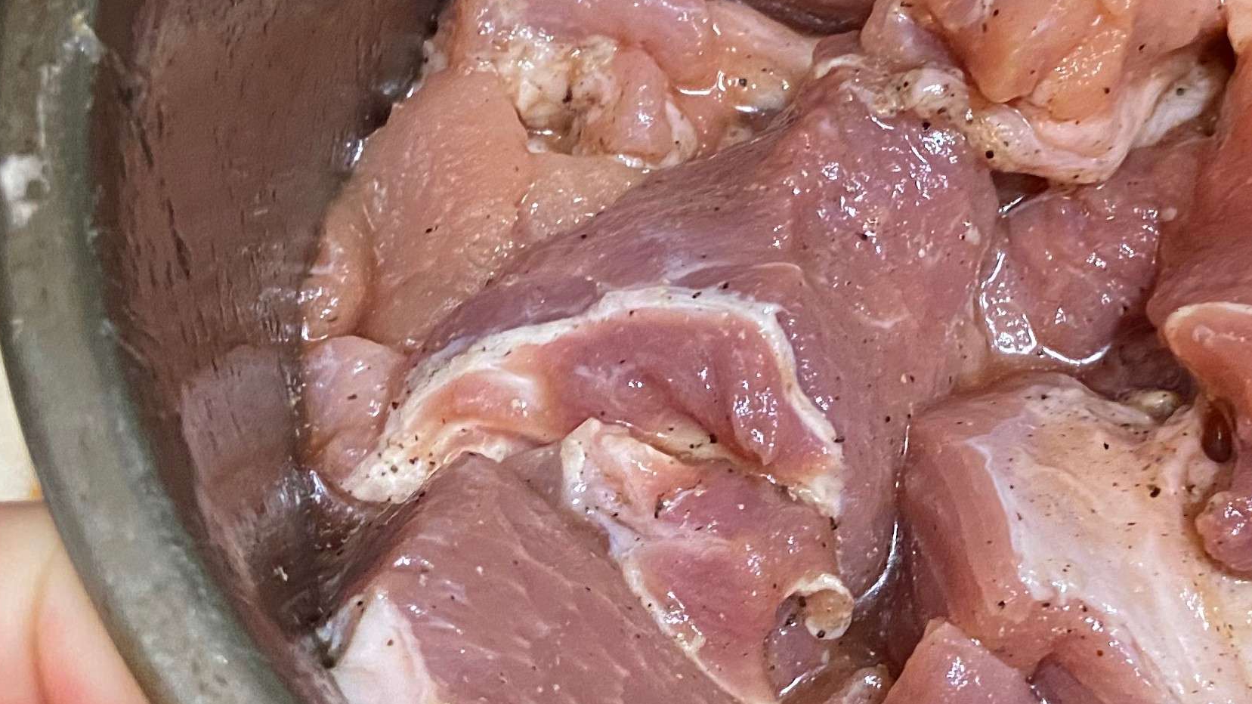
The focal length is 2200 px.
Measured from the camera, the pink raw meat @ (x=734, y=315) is 16.8 centimetres away.
